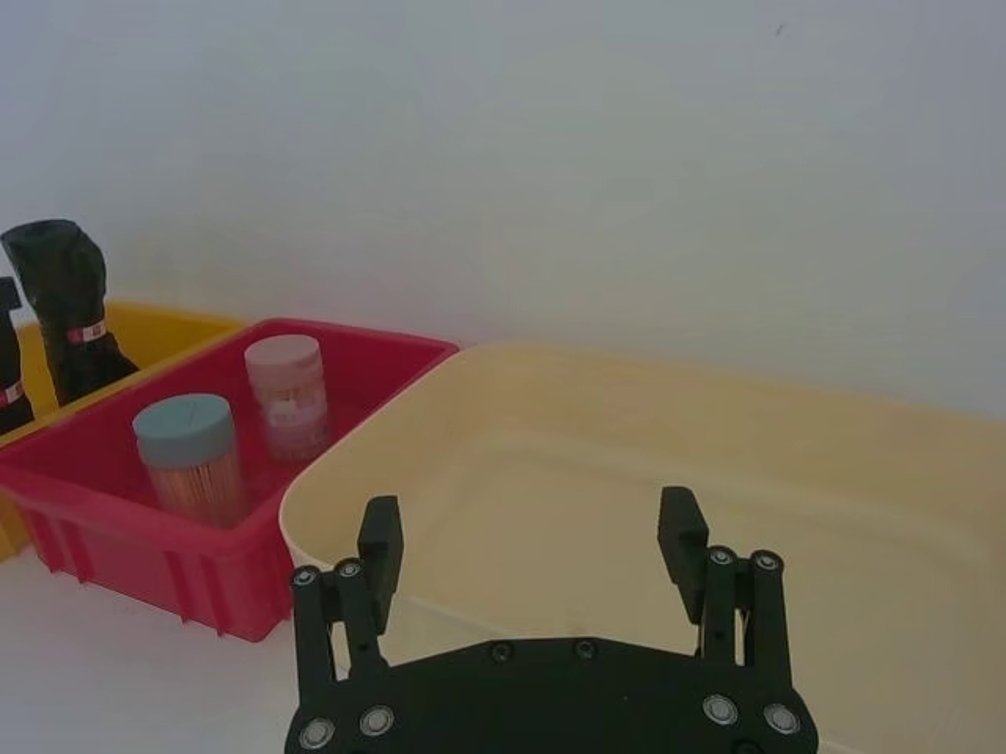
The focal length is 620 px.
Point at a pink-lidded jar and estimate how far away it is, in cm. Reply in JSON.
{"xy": [285, 365], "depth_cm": 40.8}
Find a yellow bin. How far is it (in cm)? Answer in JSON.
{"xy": [154, 336], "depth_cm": 53.6}
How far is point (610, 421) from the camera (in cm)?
44.7
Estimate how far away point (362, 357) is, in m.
0.492
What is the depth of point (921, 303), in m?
0.382
